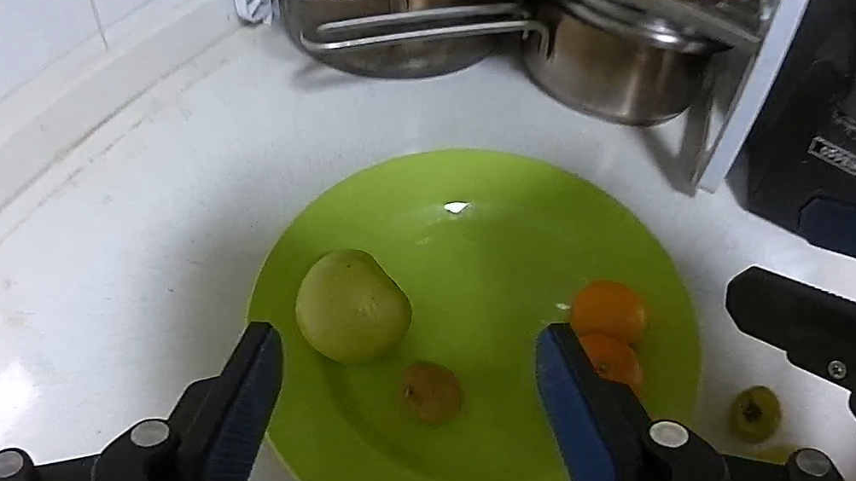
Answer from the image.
Someone sees this photo directly on a screen. Which half, left or right, should they look at to find the part of the pot rack at [758, 29]?
=> right
Scanning the photo from its right edge to its left, does the centre come after or before the pot rack at [758, 29]?
=> after
